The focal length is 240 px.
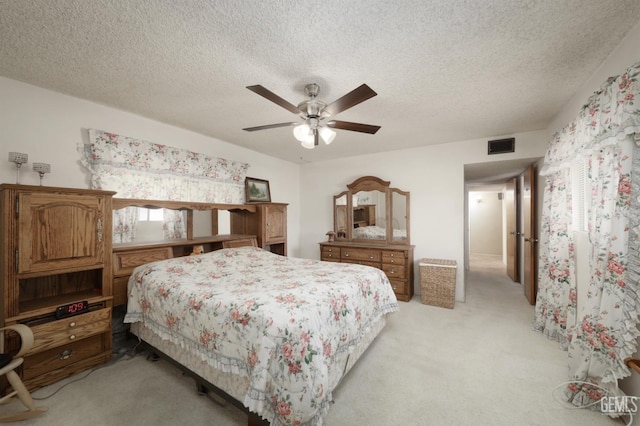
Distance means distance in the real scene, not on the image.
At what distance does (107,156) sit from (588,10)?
3.93 meters

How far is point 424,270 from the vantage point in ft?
12.0

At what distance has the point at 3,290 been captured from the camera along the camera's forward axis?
5.82 ft

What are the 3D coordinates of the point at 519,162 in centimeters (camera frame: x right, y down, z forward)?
(303, -77, 369)

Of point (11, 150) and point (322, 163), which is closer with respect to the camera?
point (11, 150)

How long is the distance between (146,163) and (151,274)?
1.37 m

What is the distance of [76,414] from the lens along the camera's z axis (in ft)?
5.40

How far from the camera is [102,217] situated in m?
2.20

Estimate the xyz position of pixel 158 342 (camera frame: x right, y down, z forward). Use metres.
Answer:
(-1.43, 1.15, 2.15)

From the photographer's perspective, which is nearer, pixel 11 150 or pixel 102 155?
pixel 11 150

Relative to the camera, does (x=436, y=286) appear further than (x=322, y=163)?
No

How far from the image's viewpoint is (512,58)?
5.79ft

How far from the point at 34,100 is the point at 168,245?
67.3 inches

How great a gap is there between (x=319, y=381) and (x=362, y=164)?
383 cm

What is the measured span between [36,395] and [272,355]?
199cm

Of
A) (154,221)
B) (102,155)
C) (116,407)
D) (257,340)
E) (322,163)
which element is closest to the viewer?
(257,340)

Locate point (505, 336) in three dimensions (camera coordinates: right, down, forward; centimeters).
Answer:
(203, 135, 266)

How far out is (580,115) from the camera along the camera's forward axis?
82.1 inches

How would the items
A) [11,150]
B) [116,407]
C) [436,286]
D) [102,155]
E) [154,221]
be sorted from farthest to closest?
[436,286]
[154,221]
[102,155]
[11,150]
[116,407]

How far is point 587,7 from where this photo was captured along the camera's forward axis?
1324 millimetres

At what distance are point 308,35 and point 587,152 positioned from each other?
2339mm

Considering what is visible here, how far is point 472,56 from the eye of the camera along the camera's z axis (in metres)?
1.74

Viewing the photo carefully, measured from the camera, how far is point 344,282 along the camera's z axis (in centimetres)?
212
